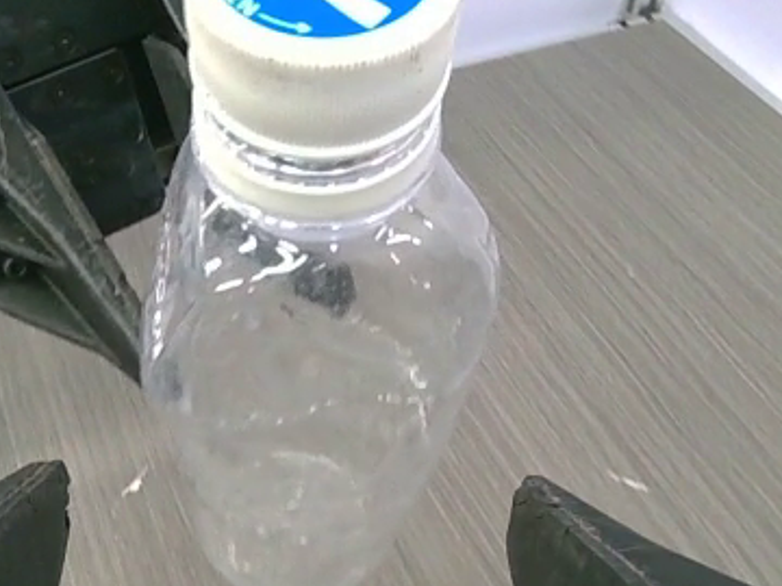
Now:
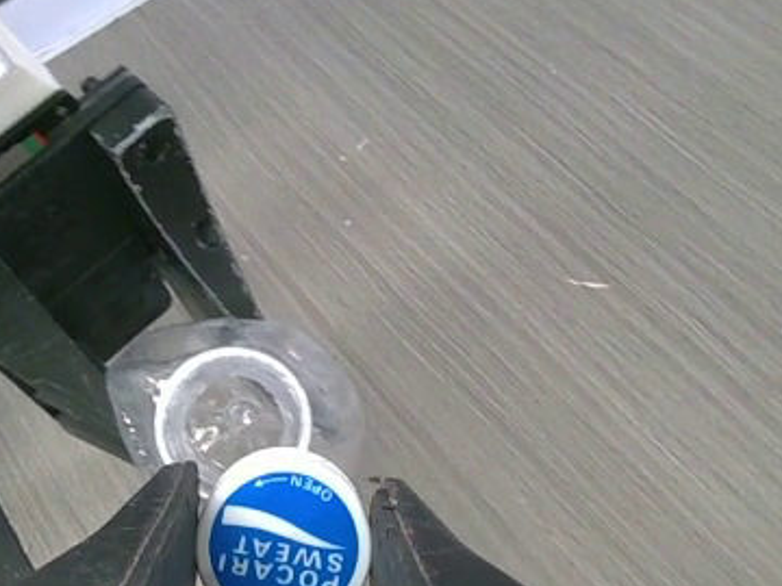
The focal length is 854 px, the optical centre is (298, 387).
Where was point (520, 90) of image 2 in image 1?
[595, 282]
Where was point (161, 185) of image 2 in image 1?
moved
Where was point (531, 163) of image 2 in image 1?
[592, 352]
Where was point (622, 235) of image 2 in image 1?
[671, 442]
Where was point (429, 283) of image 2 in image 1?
[466, 439]
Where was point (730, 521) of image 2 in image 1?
out of view
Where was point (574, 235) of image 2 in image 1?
[623, 430]
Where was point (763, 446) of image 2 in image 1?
out of view
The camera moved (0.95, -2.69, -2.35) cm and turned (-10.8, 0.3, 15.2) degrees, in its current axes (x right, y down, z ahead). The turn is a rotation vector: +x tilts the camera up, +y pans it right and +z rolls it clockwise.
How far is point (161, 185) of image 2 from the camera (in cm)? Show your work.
Match in image 1: it moved, so can't triangulate
Depth by eye ≈ 23.6 cm
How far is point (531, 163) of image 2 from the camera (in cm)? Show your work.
Match in image 1: (592, 352)
Lens distortion: small
Corrected for the turn = (592, 352) rotated by (10.8, -0.3, -15.2) degrees = (555, 111)
Parallax in y = 111 - 163 = -52 px
Pixels from centre = 111 - 387 = -276 px
Depth = (focal length × move down - pixels from centre × move ahead) / parallax = (854 × (-2.69) - (-276) × (-2.35)) / (-52) = (-2297.26 - 648.6) / (-52) = -2945.86 / (-52) = 56.7 cm
